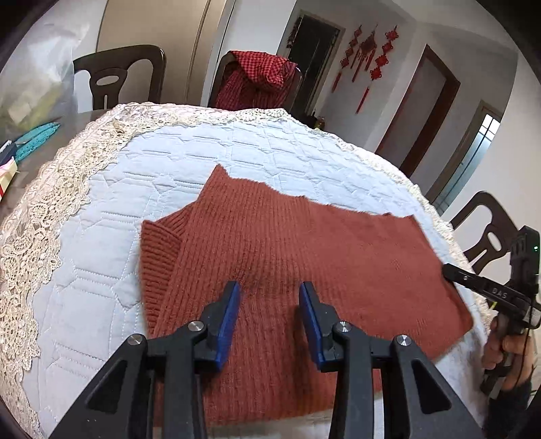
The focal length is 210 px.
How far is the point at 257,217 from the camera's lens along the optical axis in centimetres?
17.6

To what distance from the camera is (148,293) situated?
105 mm

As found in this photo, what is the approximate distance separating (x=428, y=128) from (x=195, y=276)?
317.3cm

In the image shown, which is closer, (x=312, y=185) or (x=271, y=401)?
(x=271, y=401)

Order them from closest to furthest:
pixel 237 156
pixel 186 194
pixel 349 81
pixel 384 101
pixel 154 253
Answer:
1. pixel 154 253
2. pixel 186 194
3. pixel 237 156
4. pixel 384 101
5. pixel 349 81

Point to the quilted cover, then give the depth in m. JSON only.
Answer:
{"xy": [168, 162], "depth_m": 0.220}

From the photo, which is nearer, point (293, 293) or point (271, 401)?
point (271, 401)

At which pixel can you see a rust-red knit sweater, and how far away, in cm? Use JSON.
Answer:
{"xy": [287, 242], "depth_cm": 16.5}

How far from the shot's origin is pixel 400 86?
1.433 metres

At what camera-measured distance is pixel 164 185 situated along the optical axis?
191mm

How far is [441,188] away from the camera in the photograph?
2.027 metres

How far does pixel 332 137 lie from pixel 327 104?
2938 mm

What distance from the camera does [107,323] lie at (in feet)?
0.309

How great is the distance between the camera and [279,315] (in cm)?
11.9

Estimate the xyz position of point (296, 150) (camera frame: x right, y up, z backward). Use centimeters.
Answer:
(4.9, 14.0, -33.3)

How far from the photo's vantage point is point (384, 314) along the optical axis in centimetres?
13.5

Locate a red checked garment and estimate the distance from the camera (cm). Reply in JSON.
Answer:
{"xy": [260, 77], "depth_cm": 68.6}

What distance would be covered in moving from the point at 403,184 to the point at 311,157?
10.75 inches

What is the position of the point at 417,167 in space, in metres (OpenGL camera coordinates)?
(2.099, 0.904, -2.253)

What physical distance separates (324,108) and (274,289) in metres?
3.398
